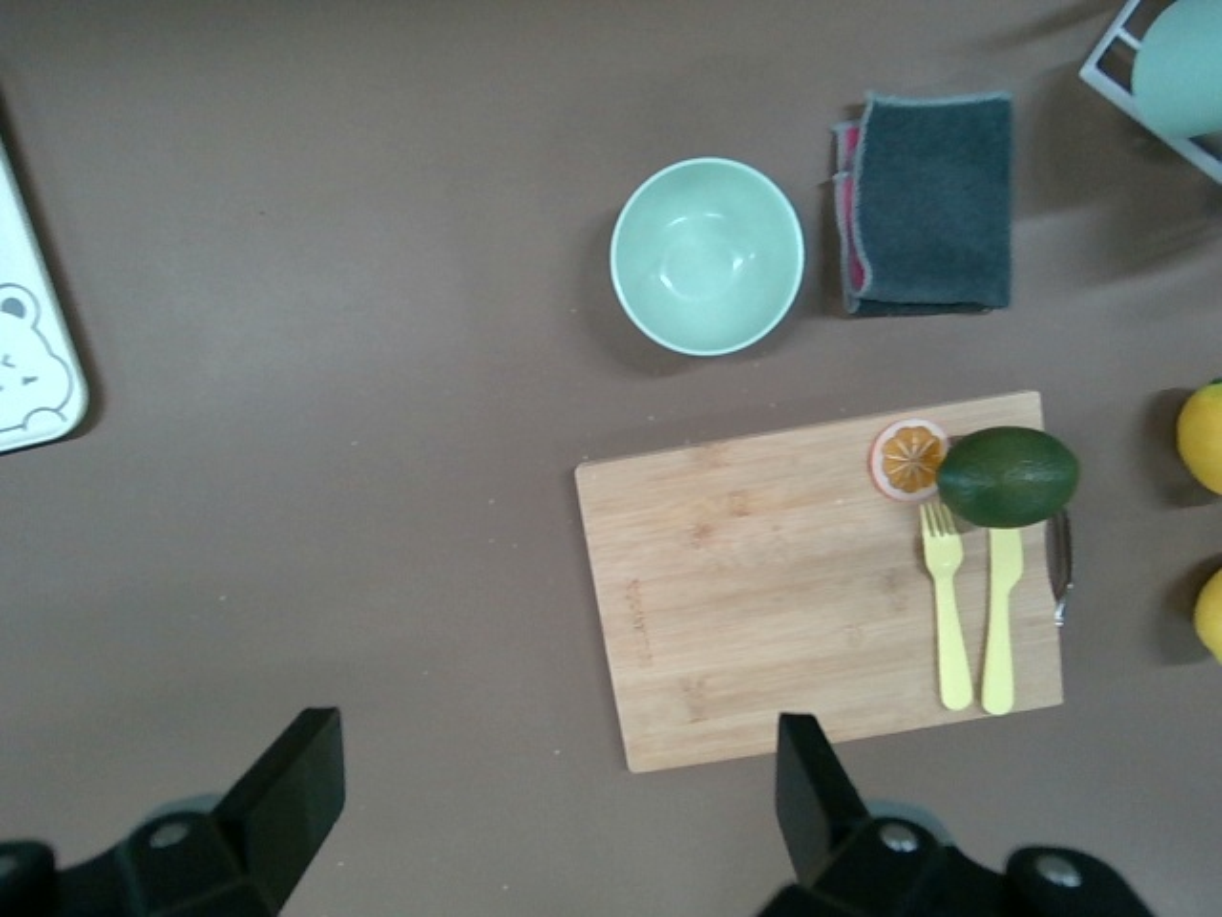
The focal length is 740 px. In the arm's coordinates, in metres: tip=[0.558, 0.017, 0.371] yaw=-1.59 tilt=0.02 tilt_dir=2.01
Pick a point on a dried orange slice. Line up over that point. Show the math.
Dried orange slice: pixel (909, 449)
Spot straight below the gripper: (605, 483)
Offset right in the picture ≈ 0.211 m
Offset up in the picture ≈ 0.022 m
Picture right, in the arm's axes = (cos(yaw), sin(yaw)) = (cos(-1.59), sin(-1.59)) = (-0.019, -1.000)
Picture up, in the arm's axes = (-sin(yaw), cos(yaw)) = (1.000, -0.019)
Move = offset right × picture right + offset up × picture up = 0.211 × (-0.019, -1.000) + 0.022 × (1.000, -0.019) = (0.018, -0.211) m
Goal = tip + move = (0.558, 0.017) + (0.018, -0.211) = (0.576, -0.194) m
Distance to move = √(0.018² + (-0.211)²) = 0.212 m
Lined up before moving (within 0.02 m)? 0.212 ≥ 0.02, so no
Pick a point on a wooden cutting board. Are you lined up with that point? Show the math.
Wooden cutting board: pixel (760, 581)
Spot straight below the gripper: (605, 483)
Offset right in the picture ≈ 0.110 m
Offset up in the picture ≈ -0.072 m
Picture right, in the arm's axes = (cos(yaw), sin(yaw)) = (cos(-1.59), sin(-1.59)) = (-0.019, -1.000)
Picture up, in the arm's axes = (-sin(yaw), cos(yaw)) = (1.000, -0.019)
Move = offset right × picture right + offset up × picture up = 0.110 × (-0.019, -1.000) + (-0.072) × (1.000, -0.019) = (-0.074, -0.109) m
Goal = tip + move = (0.558, 0.017) + (-0.074, -0.109) = (0.484, -0.092) m
Distance to move = √((-0.074)² + (-0.109)²) = 0.132 m
Lined up (within 0.02 m)? 0.132 ≥ 0.02, so no
